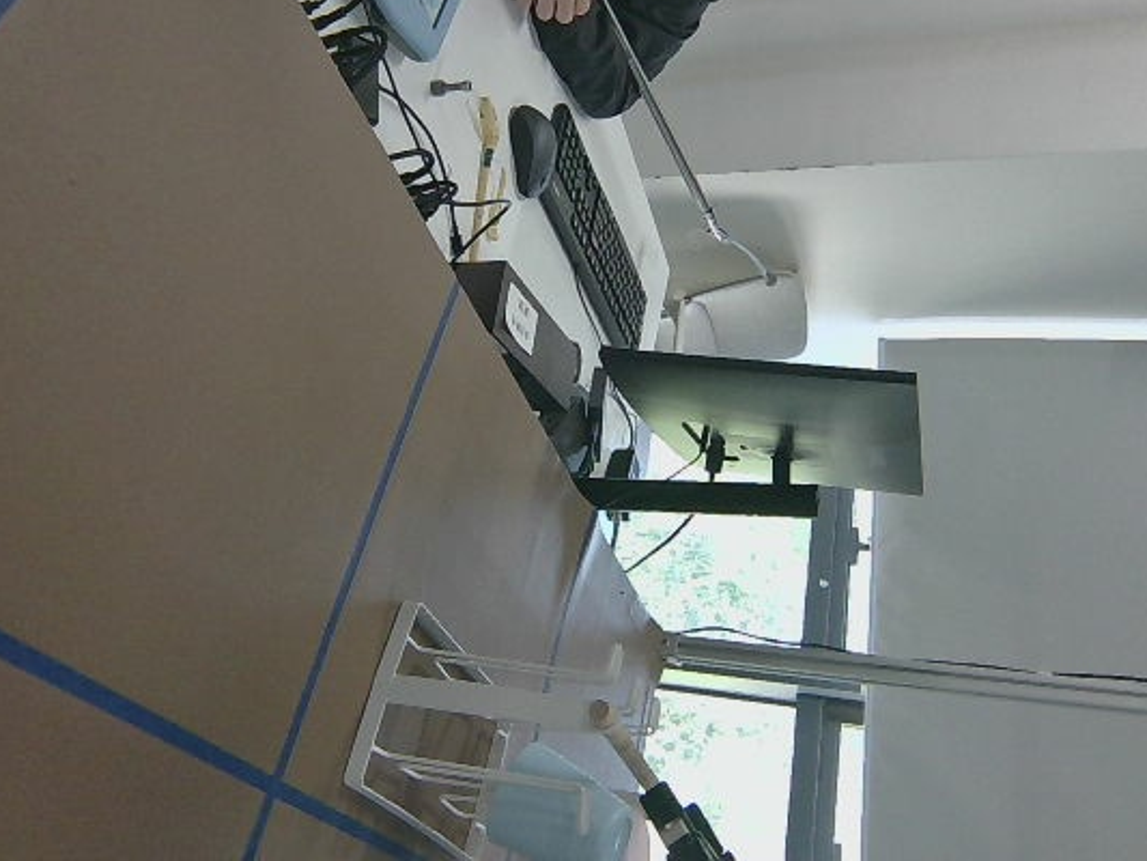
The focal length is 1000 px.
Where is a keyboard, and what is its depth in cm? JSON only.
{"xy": [577, 209], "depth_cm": 133.3}
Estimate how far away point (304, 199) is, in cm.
62.6
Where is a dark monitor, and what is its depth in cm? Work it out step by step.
Pixel: (846, 425)
Endpoints: (635, 410), (920, 434)
Size in pixels = √((920 - 635)² + (434 - 410)²) = 286 px
Actual size ≈ 31.5 cm
Depth = focal length · actual size / size in pixels = 1000 · 31.5 / 286 = 110.1 cm
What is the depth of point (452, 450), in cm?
81.4
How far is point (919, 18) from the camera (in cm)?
232.2
